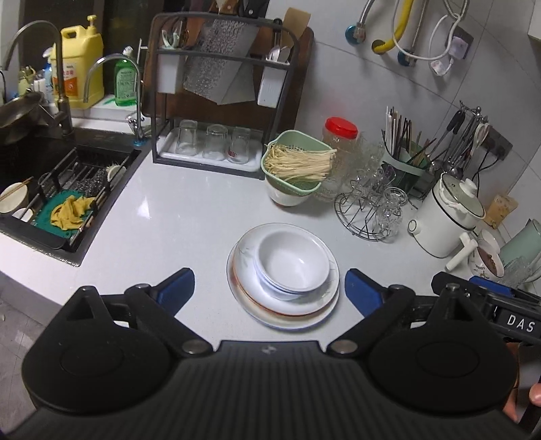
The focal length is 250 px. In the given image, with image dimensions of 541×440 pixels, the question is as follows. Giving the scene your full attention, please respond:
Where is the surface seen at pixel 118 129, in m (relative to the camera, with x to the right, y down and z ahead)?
(-0.483, -0.266, 0.672)

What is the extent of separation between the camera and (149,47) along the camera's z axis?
49.8 centimetres

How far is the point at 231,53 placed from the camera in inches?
16.82

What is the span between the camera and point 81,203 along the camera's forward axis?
1.680ft

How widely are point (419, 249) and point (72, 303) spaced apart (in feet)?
2.40

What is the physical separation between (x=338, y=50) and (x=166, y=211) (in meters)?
0.58

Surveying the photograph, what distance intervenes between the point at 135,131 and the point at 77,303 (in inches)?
27.04

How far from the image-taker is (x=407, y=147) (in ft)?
2.13

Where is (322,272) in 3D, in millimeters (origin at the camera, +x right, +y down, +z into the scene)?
(91, 104, 427)

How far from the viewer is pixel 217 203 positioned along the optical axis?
1.816 ft

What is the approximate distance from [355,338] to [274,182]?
47.5cm

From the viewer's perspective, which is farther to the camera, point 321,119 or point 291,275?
point 321,119

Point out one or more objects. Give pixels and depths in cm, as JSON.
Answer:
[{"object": "sink", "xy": [64, 200], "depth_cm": 52.3}, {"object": "white cooker", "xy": [446, 217], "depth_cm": 52.7}]

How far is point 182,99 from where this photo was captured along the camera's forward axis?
1.900 feet

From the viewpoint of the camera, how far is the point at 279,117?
52.4 centimetres

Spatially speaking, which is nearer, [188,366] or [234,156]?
[188,366]

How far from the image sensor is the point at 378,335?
64mm

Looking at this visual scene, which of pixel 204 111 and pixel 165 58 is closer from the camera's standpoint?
pixel 165 58
